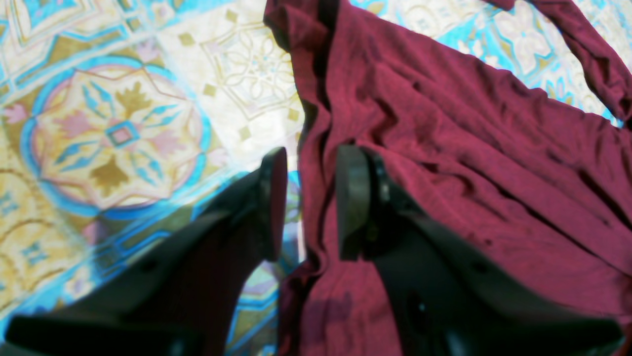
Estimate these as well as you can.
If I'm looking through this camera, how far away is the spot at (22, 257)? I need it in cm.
Around 12.4 cm
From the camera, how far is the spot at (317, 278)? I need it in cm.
Around 16.6 cm
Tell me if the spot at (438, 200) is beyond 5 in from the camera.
Yes
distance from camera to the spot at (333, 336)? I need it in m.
Around 0.160 m
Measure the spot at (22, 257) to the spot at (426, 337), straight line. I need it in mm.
Around 178 mm
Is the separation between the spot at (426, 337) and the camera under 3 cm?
No
